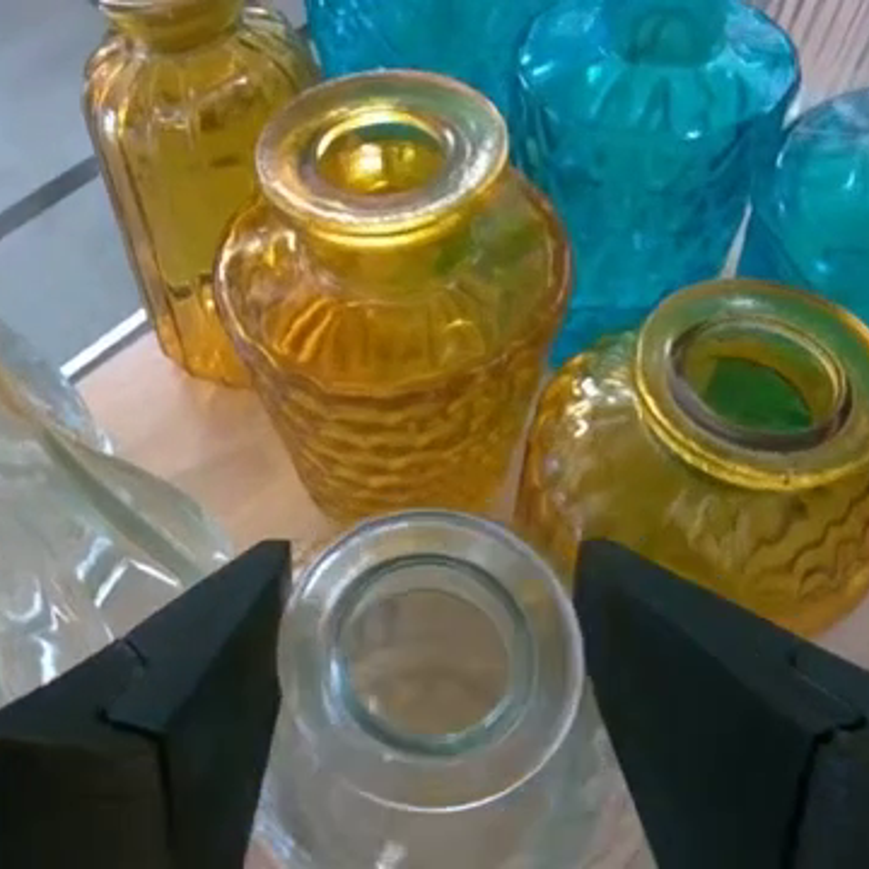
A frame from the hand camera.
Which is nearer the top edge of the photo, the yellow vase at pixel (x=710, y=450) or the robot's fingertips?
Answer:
The yellow vase at pixel (x=710, y=450).
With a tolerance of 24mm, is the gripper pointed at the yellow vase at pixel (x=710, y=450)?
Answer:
No.
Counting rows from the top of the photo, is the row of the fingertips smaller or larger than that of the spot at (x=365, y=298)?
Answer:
Larger.
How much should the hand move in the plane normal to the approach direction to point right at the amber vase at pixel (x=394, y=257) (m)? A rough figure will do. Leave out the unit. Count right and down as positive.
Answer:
(-0.01, -0.04)
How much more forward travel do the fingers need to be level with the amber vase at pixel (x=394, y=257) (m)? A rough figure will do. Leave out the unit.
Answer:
0.04
